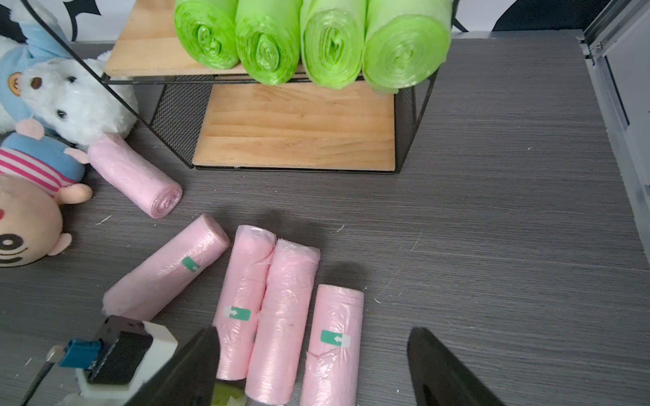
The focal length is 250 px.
Question: is point (246, 139) more distant from the lens than point (159, 257)
Answer: yes

Question: is point (228, 403) more distant from the lens than point (367, 23)
Answer: yes

Question: is point (227, 372) more distant from the lens than point (197, 325)
Answer: no

Question: Find the depth of point (99, 133).
Answer: 34.2 centimeters

Question: Please estimate how far point (159, 257) lies from point (228, 403).
Answer: 15.9 centimeters

